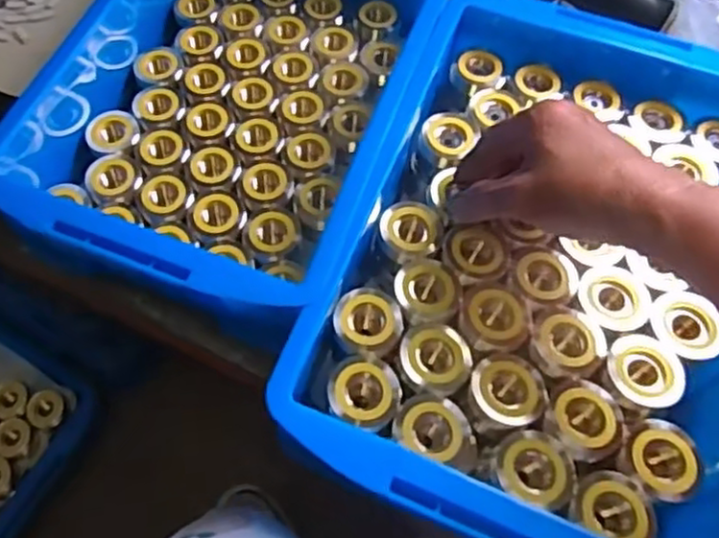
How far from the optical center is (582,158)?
14.26 inches

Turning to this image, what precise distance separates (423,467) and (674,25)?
0.45 meters

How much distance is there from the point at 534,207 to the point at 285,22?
29.8cm

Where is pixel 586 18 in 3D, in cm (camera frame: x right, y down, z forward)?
(16.0, -18.2, 51.1)

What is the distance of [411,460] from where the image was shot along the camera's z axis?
0.37 m

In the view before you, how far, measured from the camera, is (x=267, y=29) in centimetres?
56.4

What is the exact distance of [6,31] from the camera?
503 mm

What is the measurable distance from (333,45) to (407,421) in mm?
318

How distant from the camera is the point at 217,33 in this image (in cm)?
56.6

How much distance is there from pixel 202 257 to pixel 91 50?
0.26 m

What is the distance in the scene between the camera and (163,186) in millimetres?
493

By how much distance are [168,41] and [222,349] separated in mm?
276

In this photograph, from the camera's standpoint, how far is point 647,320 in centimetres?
44.3

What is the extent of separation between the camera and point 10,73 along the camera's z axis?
19.06 inches

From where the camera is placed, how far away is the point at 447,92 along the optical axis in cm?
52.8

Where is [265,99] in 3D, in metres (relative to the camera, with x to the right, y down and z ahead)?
(-0.077, -0.136, 0.540)

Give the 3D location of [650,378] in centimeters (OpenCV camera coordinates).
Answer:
(16.3, 5.9, 44.1)

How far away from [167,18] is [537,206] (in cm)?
37.4
